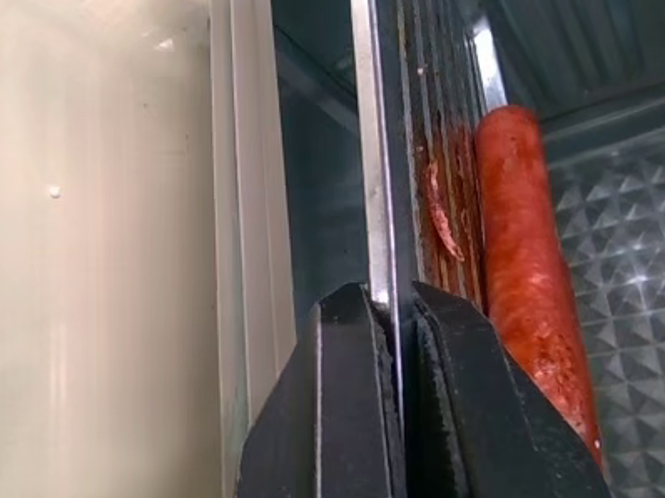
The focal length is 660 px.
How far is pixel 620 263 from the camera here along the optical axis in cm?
26.8

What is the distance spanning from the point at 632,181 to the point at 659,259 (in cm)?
3.6

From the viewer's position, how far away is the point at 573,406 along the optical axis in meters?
0.116

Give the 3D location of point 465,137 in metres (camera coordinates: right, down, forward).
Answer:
(0.031, -0.026, 0.160)

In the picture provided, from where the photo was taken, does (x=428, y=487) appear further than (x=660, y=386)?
No

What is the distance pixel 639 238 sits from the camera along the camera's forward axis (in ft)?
0.873

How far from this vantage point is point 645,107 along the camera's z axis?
0.274 m

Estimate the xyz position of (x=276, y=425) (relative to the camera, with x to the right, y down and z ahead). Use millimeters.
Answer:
(-6, 18, 67)

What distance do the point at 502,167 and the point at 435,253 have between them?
53mm

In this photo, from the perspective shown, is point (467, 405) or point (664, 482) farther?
point (664, 482)

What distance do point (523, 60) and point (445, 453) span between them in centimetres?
23.3

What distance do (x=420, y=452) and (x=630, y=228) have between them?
0.228 m

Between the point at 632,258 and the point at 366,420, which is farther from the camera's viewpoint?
the point at 632,258

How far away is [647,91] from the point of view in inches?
10.69

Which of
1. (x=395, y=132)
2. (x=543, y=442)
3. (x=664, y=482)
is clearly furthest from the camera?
(x=664, y=482)

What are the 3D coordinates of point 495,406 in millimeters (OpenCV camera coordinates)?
(16, 16, 66)

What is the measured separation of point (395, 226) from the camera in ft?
0.302

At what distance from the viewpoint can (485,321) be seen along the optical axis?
8.0cm

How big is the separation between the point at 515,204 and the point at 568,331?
3.3 centimetres

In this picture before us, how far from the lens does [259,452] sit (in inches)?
2.55

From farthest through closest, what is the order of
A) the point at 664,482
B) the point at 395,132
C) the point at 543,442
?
the point at 664,482 > the point at 395,132 > the point at 543,442

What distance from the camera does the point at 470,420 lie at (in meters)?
0.065
